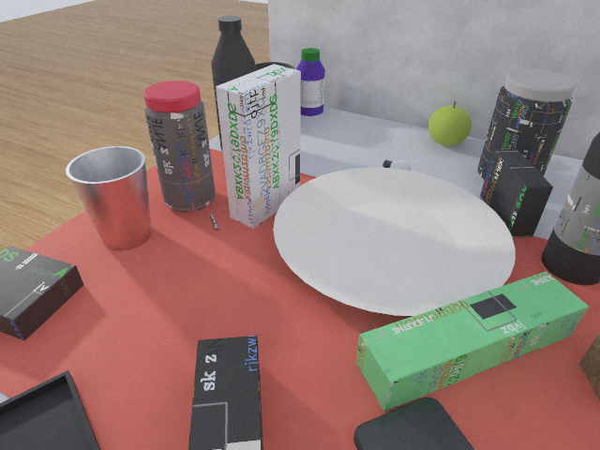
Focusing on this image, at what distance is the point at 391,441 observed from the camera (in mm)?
316

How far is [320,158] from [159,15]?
4604mm

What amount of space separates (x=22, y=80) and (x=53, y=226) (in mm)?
1863

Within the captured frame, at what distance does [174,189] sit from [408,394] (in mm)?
337

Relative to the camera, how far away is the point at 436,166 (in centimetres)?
64.2

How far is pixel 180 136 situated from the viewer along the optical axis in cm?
48.0

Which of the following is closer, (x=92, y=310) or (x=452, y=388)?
(x=452, y=388)

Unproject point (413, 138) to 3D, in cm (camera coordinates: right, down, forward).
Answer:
(18.2, -13.8, 71.3)

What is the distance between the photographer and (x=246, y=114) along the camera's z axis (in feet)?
1.430

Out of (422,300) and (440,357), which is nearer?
(440,357)

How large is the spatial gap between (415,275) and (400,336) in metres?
0.118

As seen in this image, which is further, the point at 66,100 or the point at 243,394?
the point at 66,100

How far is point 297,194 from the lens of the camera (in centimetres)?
54.0

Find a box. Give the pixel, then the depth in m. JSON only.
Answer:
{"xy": [466, 337], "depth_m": 0.349}

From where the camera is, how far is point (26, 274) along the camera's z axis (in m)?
0.419

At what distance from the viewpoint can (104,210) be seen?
0.447 m

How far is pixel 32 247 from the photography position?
1.615 feet

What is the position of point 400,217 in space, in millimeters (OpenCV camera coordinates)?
(120, -8, 533)
